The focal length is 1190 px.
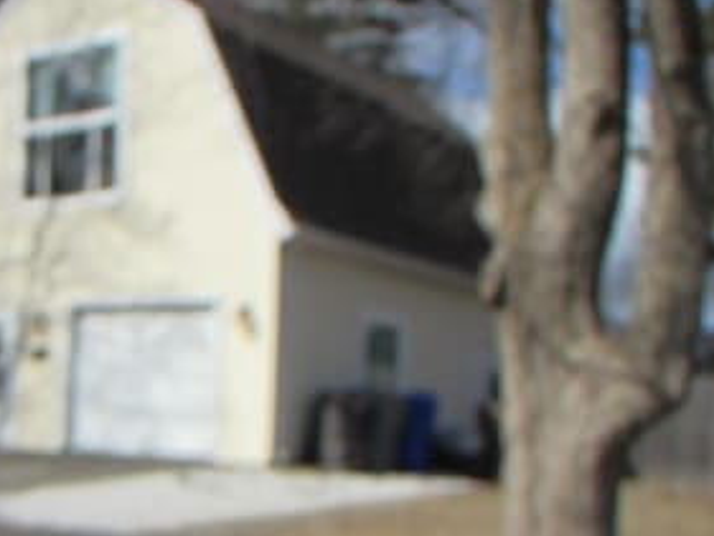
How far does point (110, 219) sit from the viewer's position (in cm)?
1685

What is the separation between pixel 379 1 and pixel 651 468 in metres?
10.4

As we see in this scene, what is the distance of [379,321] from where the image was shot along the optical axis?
17.6 metres

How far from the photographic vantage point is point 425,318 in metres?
19.0

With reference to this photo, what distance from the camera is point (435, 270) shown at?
18675 mm

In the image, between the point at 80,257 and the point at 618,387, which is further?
the point at 80,257

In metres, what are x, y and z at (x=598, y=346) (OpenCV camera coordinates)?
(0.79, 0.26, 4.02)

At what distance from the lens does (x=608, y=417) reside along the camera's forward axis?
3948mm

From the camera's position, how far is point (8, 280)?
17690 millimetres

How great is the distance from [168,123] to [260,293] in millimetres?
2918

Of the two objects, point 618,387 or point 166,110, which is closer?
point 618,387

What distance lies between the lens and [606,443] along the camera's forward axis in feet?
13.0

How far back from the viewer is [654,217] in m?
4.16

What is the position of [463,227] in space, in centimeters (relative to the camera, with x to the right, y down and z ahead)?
(177, -68, 2041)

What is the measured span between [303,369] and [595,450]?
39.2 ft

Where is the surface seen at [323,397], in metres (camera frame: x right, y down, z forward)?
(-0.45, 1.73, 15.82)

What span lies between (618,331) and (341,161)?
13.3 m

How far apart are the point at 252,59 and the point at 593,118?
1196cm

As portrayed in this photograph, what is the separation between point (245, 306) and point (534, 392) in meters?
11.5

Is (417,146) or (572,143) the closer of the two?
(572,143)

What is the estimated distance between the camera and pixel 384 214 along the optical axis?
18010 mm
